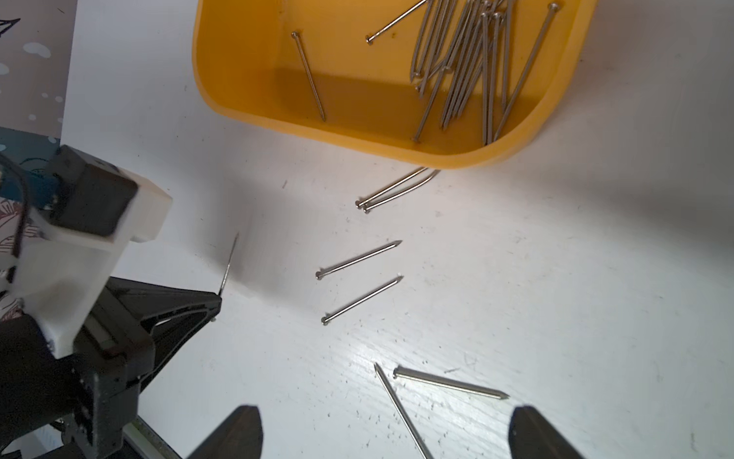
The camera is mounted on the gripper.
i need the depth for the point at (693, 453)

15.2 centimeters

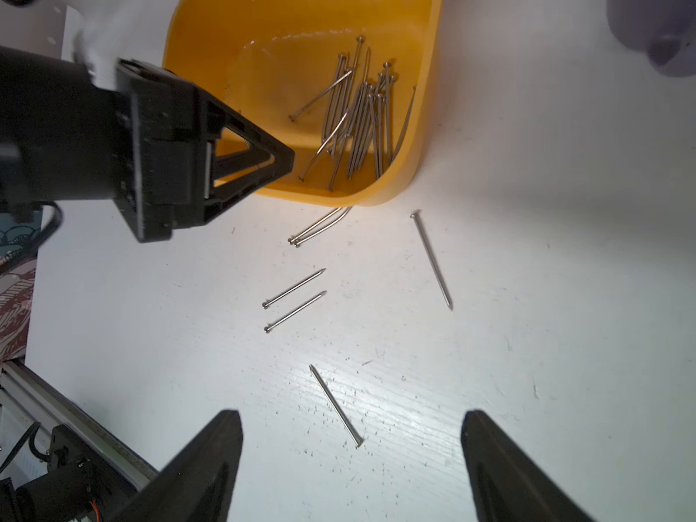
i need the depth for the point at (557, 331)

19.3 centimeters

